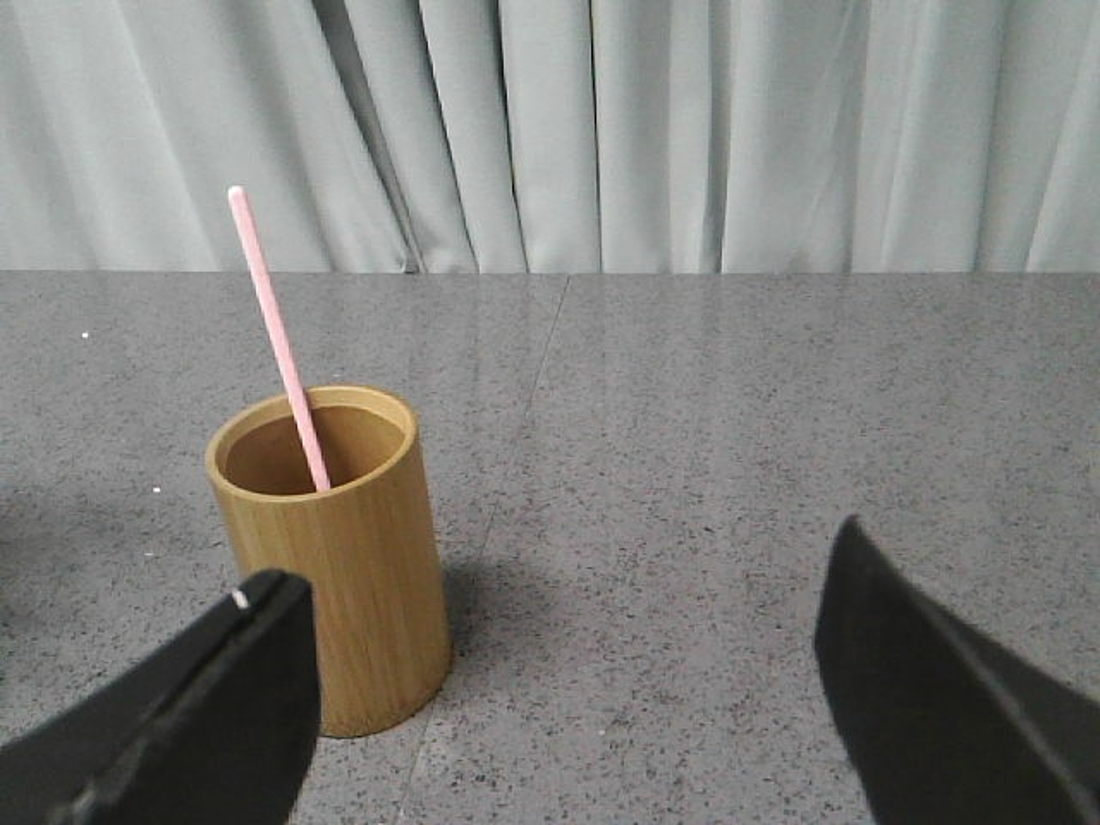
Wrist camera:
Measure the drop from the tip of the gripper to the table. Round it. 22 cm.
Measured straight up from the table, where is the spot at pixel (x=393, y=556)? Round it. 9 cm.
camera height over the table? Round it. 31 cm.
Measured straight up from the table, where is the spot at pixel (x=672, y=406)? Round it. 0 cm.
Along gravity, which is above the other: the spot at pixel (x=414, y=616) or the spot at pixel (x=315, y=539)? The spot at pixel (x=315, y=539).
